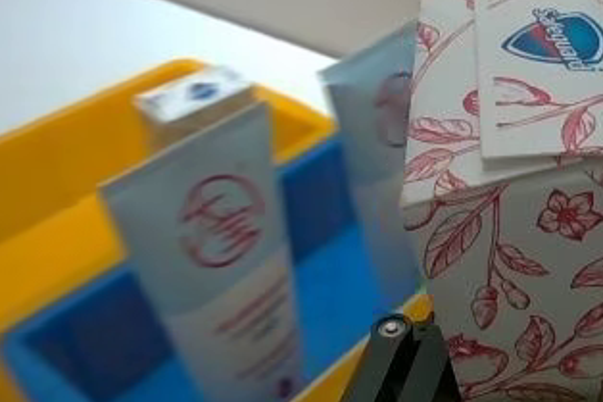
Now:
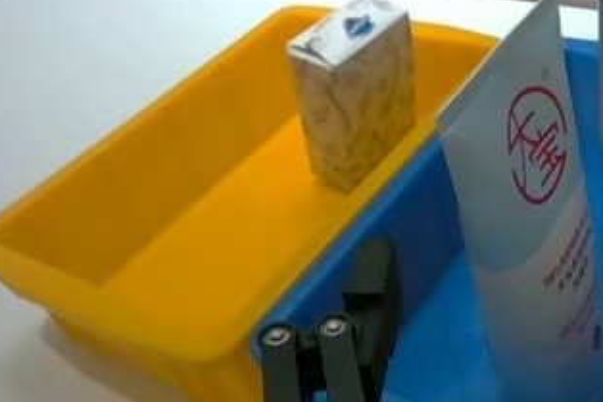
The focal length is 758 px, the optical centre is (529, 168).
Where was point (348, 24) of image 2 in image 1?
[195, 87]
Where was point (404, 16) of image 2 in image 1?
[249, 88]
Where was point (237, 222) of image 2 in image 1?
[83, 237]
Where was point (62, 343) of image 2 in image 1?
out of view
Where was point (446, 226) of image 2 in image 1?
hidden
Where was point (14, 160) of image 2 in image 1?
out of view
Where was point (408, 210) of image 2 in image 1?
hidden
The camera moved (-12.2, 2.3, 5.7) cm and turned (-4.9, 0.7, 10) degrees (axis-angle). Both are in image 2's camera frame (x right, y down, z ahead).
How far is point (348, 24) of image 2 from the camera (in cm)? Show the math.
Match in image 1: (195, 87)
Lens distortion: small
With the camera's turn undone = (195, 87) rotated by (4.9, -0.7, -10) degrees = (166, 82)
Disparity in x = 166 - 348 = -182 px
Pixels from centre = 166 - 529 = -363 px
Depth = (focal length · move right - pixels from centre · move ahead) / disparity = (758 · (-12.2) - (-363) · 5.7) / (-182) = (-9247.6 - (-2069.1)) / (-182) = -7178.5 / (-182) = 39.4 cm
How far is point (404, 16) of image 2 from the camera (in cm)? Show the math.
Match in image 1: (249, 88)
Lens distortion: small
With the camera's turn undone = (249, 88) rotated by (4.9, -0.7, -10) degrees = (220, 73)
Disparity in x = 220 - 404 = -184 px
Pixels from centre = 220 - 529 = -309 px
Depth = (focal length · move right - pixels from centre · move ahead) / disparity = (758 · (-12.2) - (-309) · 5.7) / (-184) = (-9247.6 - (-1761.3)) / (-184) = -7486.3 / (-184) = 40.7 cm
